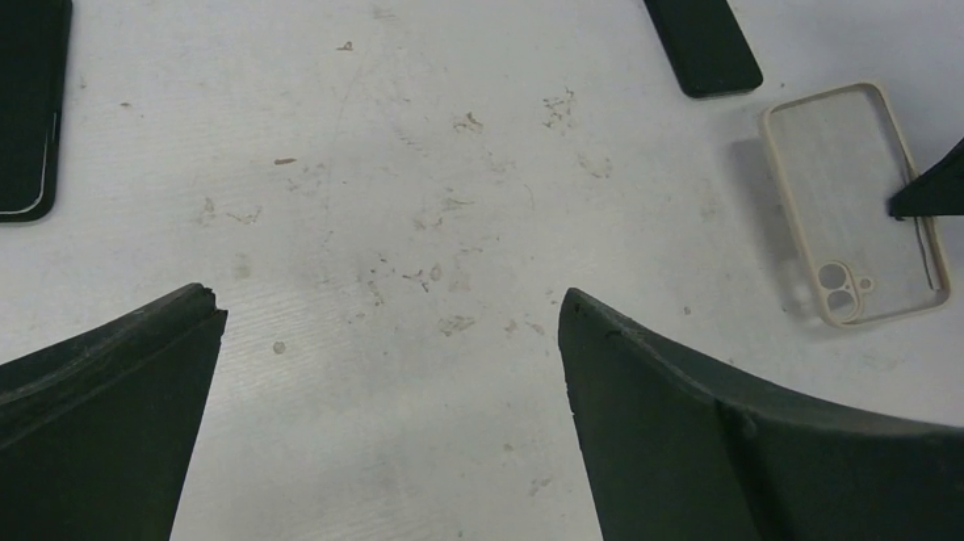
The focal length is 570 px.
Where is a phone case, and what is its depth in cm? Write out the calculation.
Position in the image: (838, 152)
Edges: (819, 94), (894, 318)
Span in the image = sqrt((894 - 819)^2 + (318 - 94)^2) = 236 px
Physical span: about 14.9 cm
Depth = focal length * physical span / span in the image = 570 * 14.9 / 236 = 36.0 cm
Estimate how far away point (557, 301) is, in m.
0.351
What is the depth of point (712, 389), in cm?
8.1
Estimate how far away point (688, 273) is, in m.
0.376
